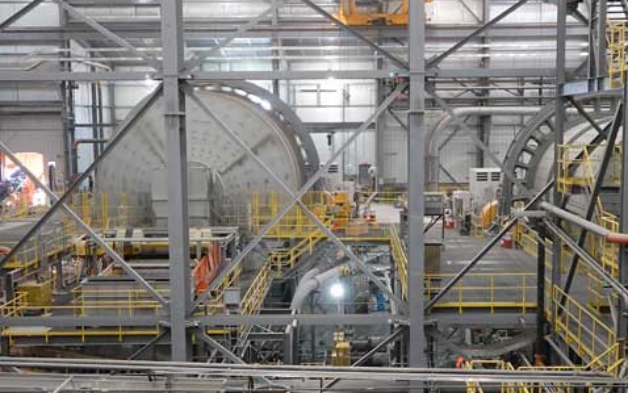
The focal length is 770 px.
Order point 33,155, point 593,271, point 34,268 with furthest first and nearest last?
point 33,155
point 34,268
point 593,271

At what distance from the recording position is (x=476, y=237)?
29.8 meters

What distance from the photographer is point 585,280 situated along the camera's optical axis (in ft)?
65.3

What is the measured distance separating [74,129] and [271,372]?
3385 centimetres

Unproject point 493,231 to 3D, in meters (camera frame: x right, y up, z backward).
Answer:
(7.14, -1.41, -30.33)

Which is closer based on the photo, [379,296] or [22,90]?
[379,296]

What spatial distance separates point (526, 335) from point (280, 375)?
1016 cm

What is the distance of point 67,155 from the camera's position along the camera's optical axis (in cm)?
4107

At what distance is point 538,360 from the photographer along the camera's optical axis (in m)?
17.4

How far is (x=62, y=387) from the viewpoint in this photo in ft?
33.9

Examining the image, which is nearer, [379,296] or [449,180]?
[379,296]

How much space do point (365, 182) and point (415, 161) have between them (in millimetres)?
25353

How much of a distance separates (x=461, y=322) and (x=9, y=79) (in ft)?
36.6

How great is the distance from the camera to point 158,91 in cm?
1688

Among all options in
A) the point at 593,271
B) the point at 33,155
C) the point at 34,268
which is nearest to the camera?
the point at 593,271

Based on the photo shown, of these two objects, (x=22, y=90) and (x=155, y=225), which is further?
(x=22, y=90)

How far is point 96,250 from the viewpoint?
24.0 meters

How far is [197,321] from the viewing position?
653 inches

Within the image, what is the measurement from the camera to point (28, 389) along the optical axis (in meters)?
11.0

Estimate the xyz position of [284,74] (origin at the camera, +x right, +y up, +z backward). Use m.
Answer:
(-0.63, 2.61, -16.64)

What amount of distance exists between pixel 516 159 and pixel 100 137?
76.6 feet

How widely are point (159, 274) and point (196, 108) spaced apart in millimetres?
6901

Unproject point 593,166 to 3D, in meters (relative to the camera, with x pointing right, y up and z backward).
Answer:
(8.27, 0.90, -22.54)
